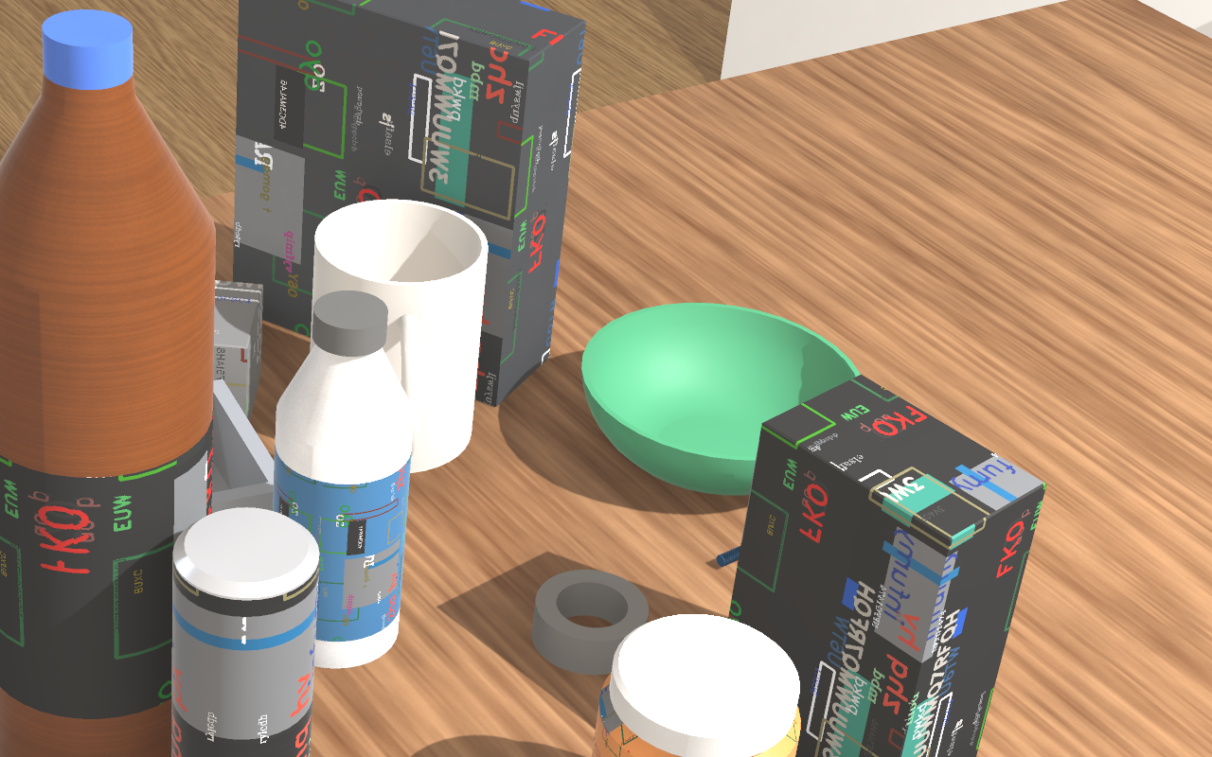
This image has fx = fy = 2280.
<question>Quick one: the bottle at 348,475 nearer the lens than the box at 412,135?
A) No B) Yes</question>
<answer>B</answer>
<question>Depth estimate for the surface at 244,343, please.
A) 187.2 cm B) 63.4 cm C) 109.0 cm</question>
<answer>C</answer>
<question>The surface at 251,496 further away than the surface at 210,149?
A) Yes B) No</question>
<answer>B</answer>
<question>Check whether the distance from the camera to the surface at 617,733 exceeds 100 cm.
A) No B) Yes</question>
<answer>A</answer>
<question>Depth of the surface at 670,343 from the viewer?
A) 210.4 cm B) 118.5 cm C) 37.6 cm D) 66.7 cm</question>
<answer>B</answer>
